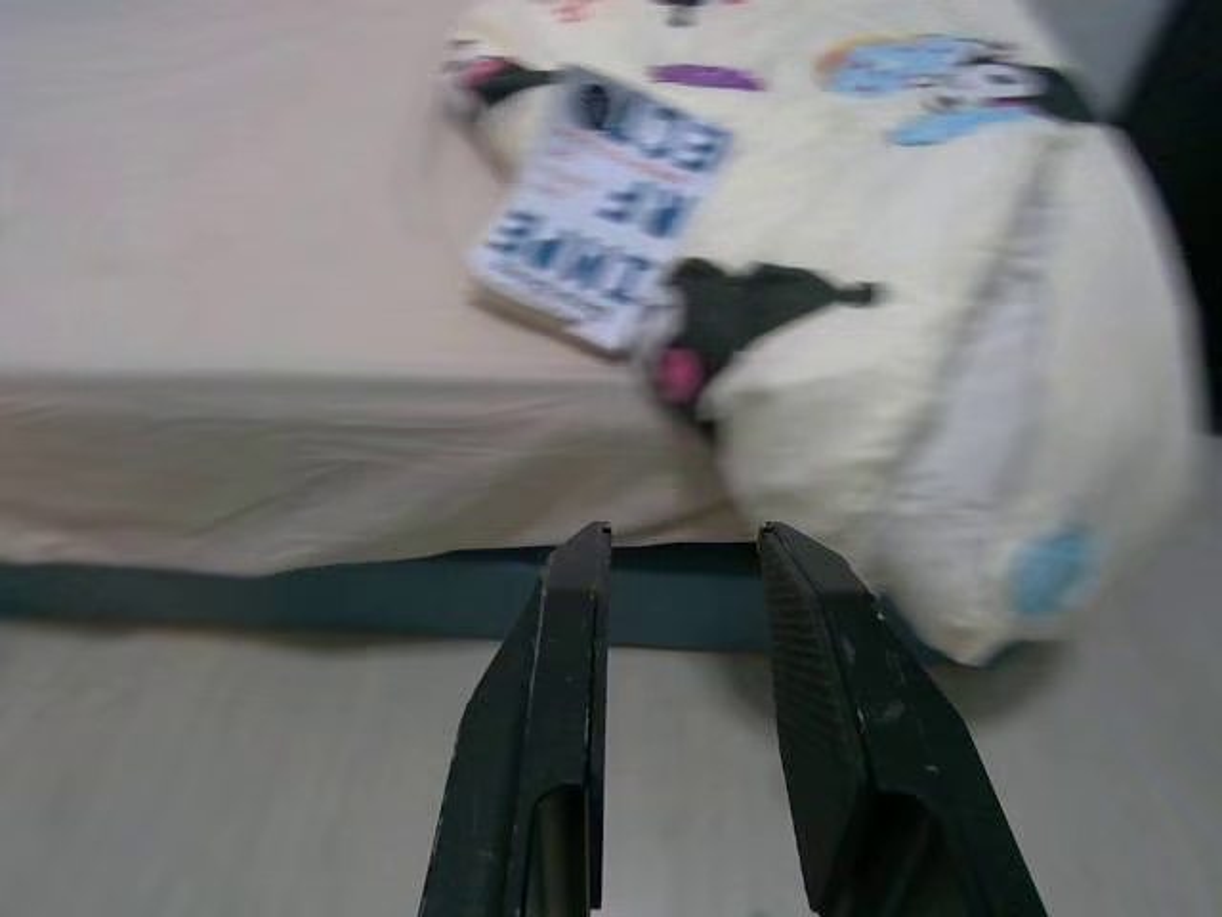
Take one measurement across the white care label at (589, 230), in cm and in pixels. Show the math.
True span ≈ 18.4 cm
Edge pixels: (547, 315), (655, 100)
Apparent span = √((655 − 547)² + (315 − 100)²) = 241 px
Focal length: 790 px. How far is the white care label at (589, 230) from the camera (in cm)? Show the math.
Depth = focal length × true span / apparent span = 790 × 18.4 / 241 = 60.3 cm
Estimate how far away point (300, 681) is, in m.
0.877
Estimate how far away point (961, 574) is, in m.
0.489
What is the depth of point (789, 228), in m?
0.501
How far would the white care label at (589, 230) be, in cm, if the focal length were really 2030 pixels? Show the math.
Depth = focal length × true span / apparent span = 2030 × 18.4 / 241 = 155.0 cm
